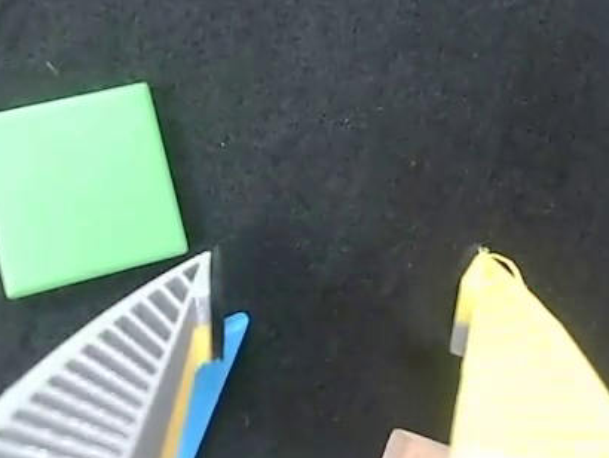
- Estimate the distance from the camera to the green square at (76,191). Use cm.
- 12.3 cm
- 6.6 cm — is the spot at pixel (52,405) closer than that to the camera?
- no
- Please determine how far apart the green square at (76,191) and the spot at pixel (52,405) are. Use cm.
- 4.8 cm
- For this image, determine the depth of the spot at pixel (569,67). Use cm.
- 16.0 cm
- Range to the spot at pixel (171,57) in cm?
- 13.8 cm
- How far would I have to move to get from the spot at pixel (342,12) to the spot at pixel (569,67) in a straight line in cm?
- 5.5 cm
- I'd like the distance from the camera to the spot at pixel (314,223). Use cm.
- 14.6 cm
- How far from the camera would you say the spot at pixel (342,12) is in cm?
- 14.7 cm
